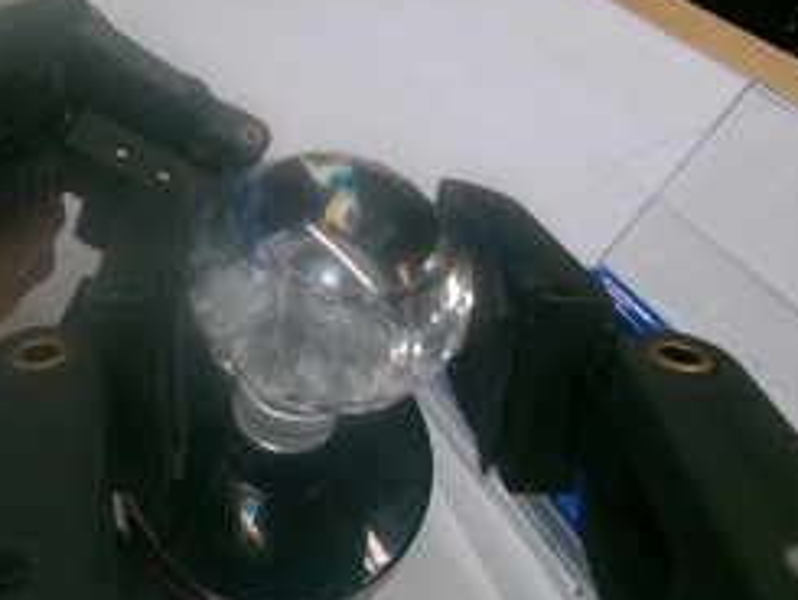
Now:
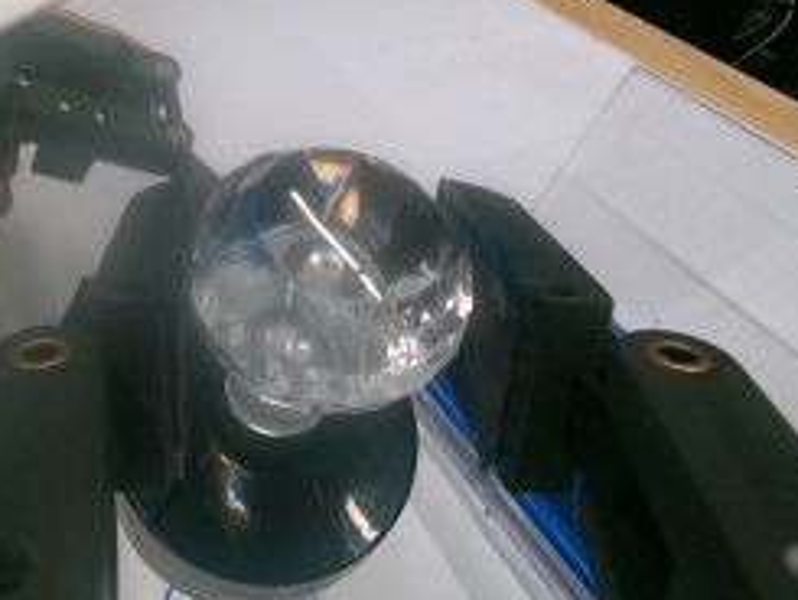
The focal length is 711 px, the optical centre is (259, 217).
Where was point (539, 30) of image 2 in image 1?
[607, 28]
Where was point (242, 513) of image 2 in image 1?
moved
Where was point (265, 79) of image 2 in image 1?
[313, 80]
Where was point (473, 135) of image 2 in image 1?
[542, 145]
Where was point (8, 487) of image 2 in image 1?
on the gripper
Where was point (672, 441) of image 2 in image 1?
on the gripper
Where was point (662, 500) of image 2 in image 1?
on the gripper
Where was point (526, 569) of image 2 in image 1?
out of view
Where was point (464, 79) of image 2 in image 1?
[528, 82]
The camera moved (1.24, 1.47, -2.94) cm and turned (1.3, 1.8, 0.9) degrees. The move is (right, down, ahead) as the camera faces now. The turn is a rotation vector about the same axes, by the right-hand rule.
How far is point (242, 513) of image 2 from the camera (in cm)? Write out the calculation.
Match in image 1: it moved, so can't triangulate
Depth: about 9.2 cm
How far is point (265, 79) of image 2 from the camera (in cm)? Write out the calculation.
Match in image 1: (313, 80)
Lens distortion: small
With the camera's turn undone = (313, 80) rotated by (-1.3, -1.8, -0.9) degrees = (288, 96)
Disparity in x = 288 - 265 = 23 px
Pixels from centre = 288 - 259 = 29 px
Depth = (focal length * move right - pixels from centre * move ahead) / disparity = (711 * 1.24 - 29 * (-2.94)) / 23 = (881.64 - (-85.26)) / 23 = 966.9 / 23 = 42.0 cm
